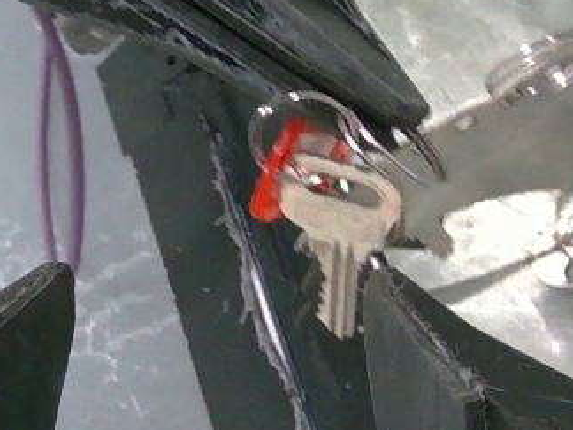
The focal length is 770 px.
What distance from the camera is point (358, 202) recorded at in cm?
14.8

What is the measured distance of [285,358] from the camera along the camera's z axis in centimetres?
36.0

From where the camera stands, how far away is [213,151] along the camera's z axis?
398 millimetres

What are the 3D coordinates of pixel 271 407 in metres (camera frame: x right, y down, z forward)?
(-0.008, 0.089, 0.361)

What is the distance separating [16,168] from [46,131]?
38mm

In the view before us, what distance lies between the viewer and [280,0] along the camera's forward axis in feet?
0.425

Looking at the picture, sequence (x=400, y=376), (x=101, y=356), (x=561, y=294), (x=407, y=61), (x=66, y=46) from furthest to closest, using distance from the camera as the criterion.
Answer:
(x=66, y=46) → (x=101, y=356) → (x=407, y=61) → (x=561, y=294) → (x=400, y=376)

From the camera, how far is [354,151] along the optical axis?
140mm

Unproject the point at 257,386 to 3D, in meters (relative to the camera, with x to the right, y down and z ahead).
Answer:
(-0.014, 0.081, 0.367)

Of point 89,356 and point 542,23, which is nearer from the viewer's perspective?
point 542,23

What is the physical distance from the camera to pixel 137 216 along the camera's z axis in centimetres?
42.9

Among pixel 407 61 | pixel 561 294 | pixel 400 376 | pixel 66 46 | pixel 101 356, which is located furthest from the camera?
pixel 66 46

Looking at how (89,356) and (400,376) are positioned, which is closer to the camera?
(400,376)

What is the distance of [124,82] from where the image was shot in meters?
0.445

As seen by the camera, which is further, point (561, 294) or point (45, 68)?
point (45, 68)

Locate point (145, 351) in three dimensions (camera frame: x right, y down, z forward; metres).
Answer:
(-0.077, 0.073, 0.415)

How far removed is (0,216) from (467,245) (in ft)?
1.081

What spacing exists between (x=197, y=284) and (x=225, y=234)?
3.1 centimetres

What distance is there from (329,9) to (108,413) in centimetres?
34.0

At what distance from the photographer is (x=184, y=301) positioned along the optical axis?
15.77 inches

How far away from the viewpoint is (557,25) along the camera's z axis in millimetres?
304

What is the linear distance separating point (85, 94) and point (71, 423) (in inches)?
7.75
